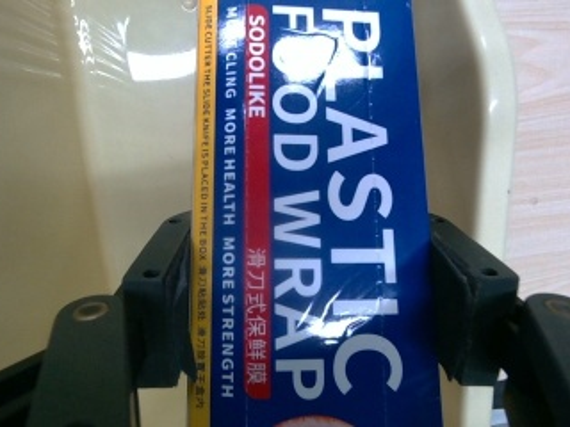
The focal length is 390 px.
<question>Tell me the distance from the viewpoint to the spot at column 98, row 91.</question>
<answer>213 mm</answer>
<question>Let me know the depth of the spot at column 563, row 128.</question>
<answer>279 mm</answer>
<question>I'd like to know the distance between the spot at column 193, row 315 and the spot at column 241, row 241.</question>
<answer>19 mm</answer>
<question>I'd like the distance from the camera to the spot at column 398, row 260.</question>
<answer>85 mm</answer>
